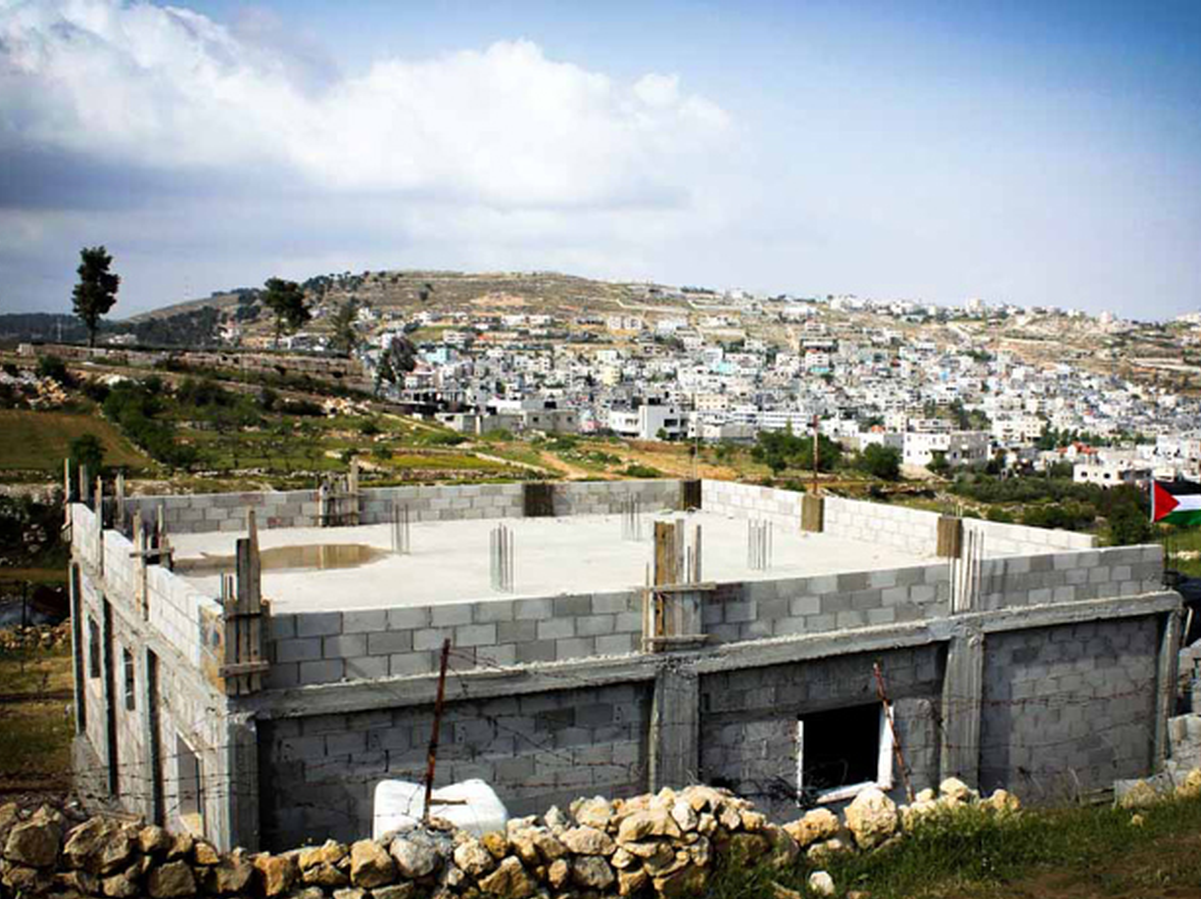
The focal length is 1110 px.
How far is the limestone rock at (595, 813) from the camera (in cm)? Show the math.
Opposite edges: (572, 813), (614, 813)
Actual span ≈ 34.3 cm
Span in pixels = 614 − 572 = 42 px
Depth = focal length × actual span ÷ span in pixels = 1110 × 34.3 ÷ 42 = 906.5 cm
